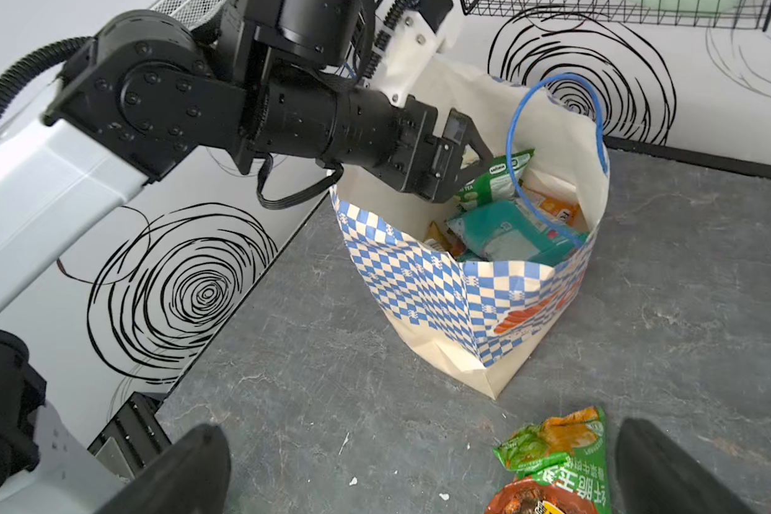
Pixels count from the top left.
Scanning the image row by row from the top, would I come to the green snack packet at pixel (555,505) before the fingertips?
No.
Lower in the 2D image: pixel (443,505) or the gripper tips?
Pixel (443,505).
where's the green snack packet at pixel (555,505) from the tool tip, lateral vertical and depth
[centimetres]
12.5 centimetres right; 31.1 centimetres down; 15.9 centimetres forward.
